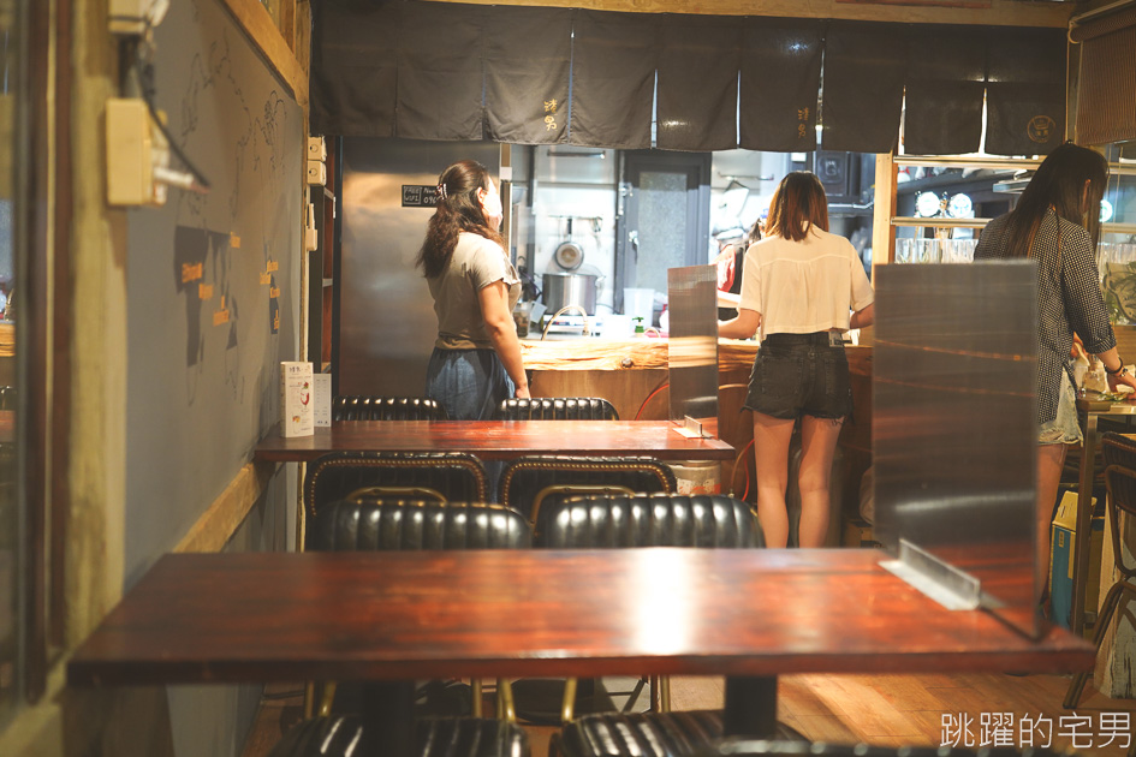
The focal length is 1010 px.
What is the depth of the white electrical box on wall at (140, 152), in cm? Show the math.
Opposite edges: (135, 98), (138, 206)
Real span ≈ 16.3 cm
Span in the image = √((138 − 135)² + (206 − 98)²) = 108 px
Depth = focal length × real span / span in the image = 1010 × 16.3 / 108 = 152.4 cm
